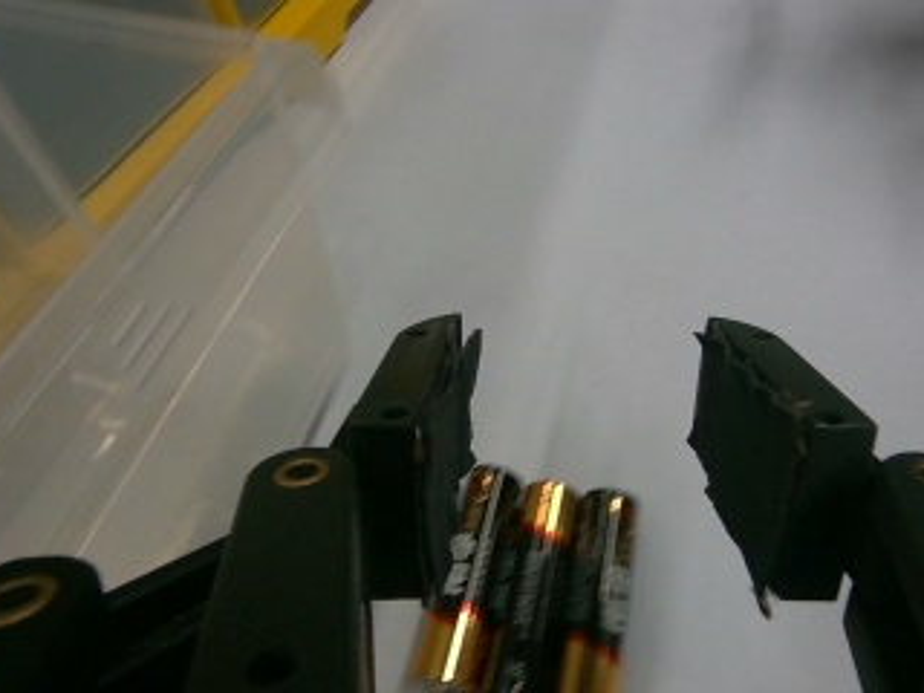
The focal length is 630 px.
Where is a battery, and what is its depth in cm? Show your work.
Pixel: (599, 578)
Endpoints: (570, 588), (627, 594)
Size in pixels = √((627 − 570)² + (594 − 588)²) = 57 px
Real size ≈ 1.3 cm
Distance = focal length × real size / size in pixels = 630 × 1.3 / 57 = 14.4 cm
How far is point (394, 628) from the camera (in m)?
0.143
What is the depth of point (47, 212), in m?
0.157
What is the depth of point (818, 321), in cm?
19.8
